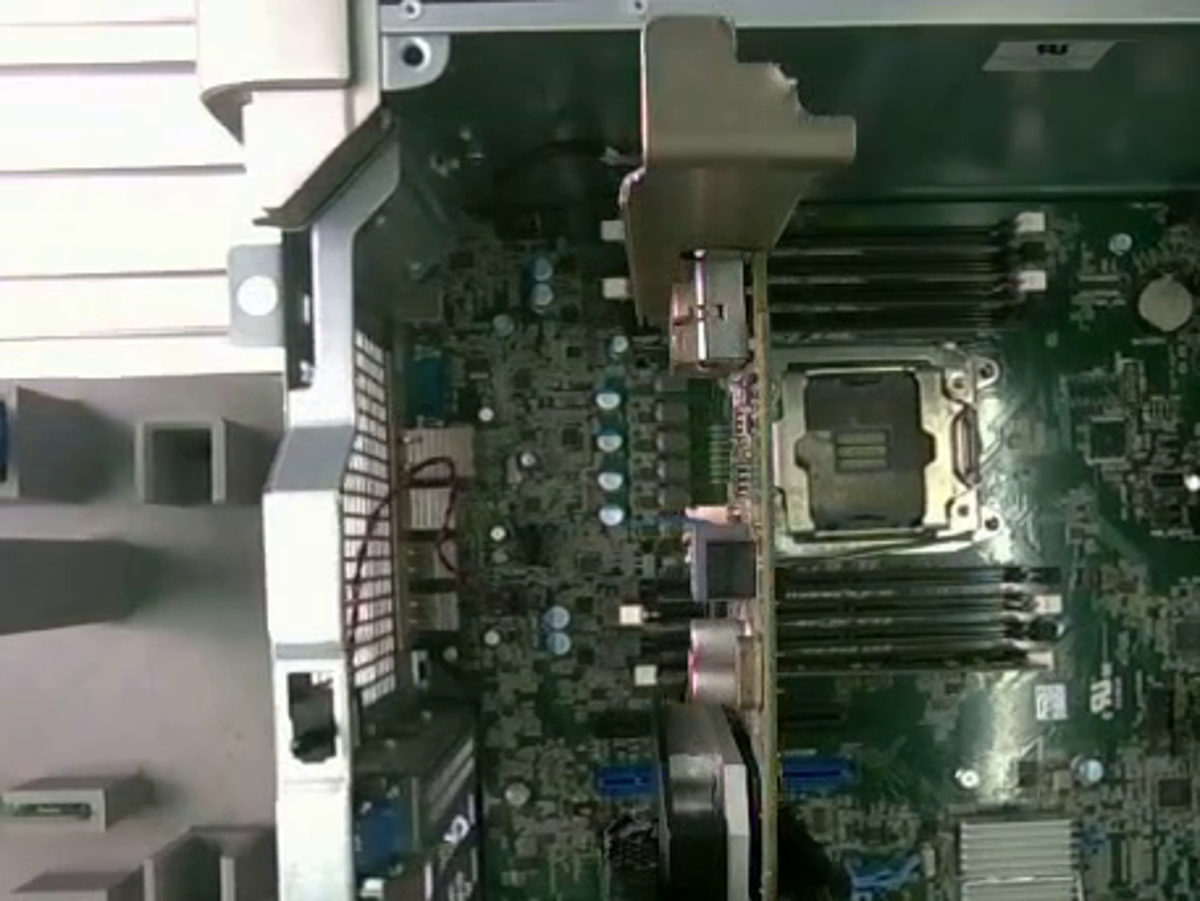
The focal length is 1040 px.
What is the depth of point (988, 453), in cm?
38.0
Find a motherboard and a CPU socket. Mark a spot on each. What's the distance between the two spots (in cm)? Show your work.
Motherboard: pixel (1001, 421), depth ≈ 38.0 cm
CPU socket: pixel (873, 434), depth ≈ 37.6 cm
Offset across the image ≈ 4.9 cm
Depth offset = 38.0 − 37.6 = 0.4 cm
Straight-line distance = √(offset across the image² + depth offset²) = √(4.9² + 0.4²) = 4.9 cm
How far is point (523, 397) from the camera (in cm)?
37.5
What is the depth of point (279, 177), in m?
0.229
